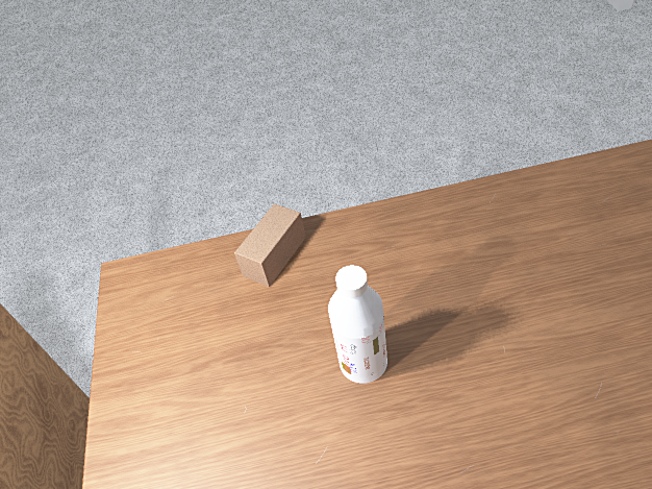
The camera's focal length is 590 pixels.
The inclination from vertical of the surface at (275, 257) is 0 degrees.
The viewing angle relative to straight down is 41 degrees.
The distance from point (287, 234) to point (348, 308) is 23 cm.
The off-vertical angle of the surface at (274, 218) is 90 degrees.
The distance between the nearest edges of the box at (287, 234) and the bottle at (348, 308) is 14 cm.
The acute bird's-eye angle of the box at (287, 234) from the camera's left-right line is 60 degrees.
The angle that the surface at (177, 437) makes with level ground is 0 degrees.
